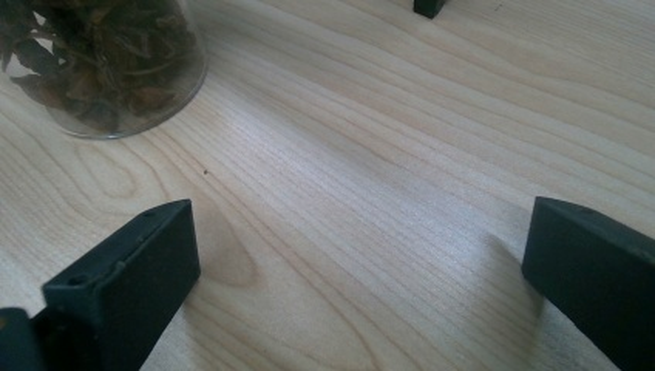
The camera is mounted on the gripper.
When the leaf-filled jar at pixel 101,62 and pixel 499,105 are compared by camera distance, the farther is pixel 499,105.
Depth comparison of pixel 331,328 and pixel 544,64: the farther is pixel 544,64.
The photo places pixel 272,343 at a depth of 0.09 m.
